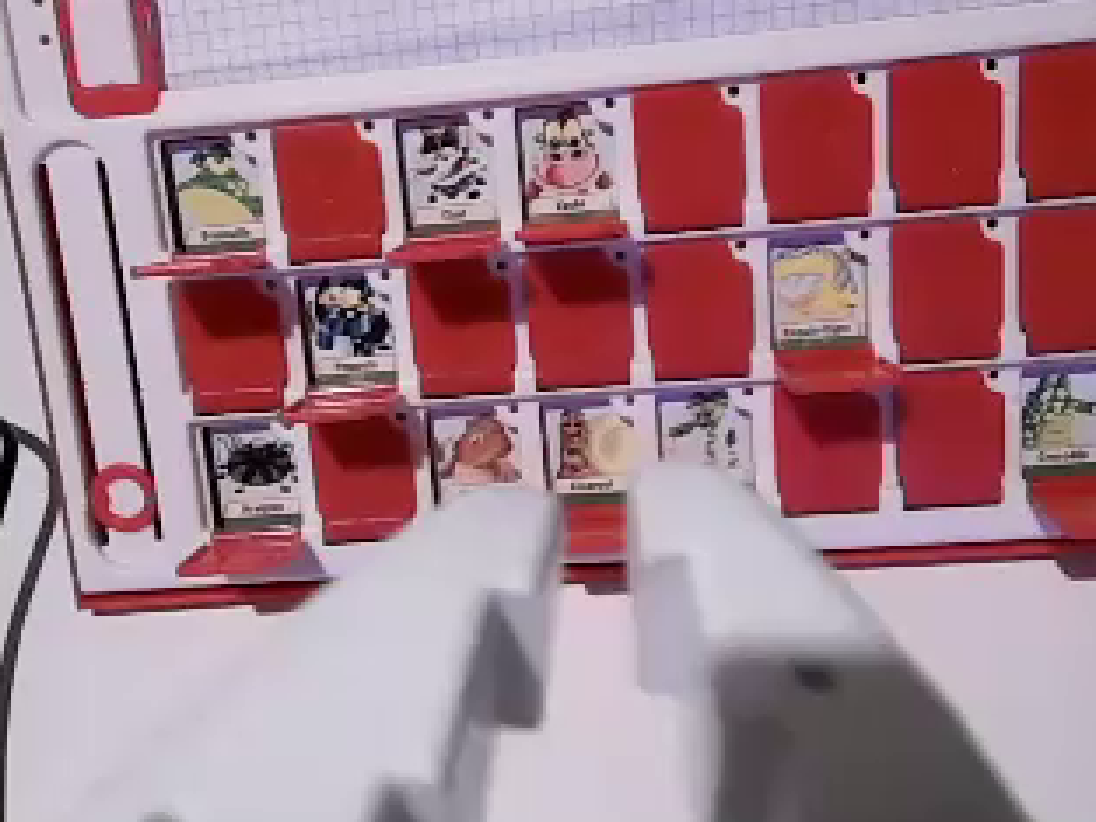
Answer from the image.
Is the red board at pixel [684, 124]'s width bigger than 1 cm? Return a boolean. true
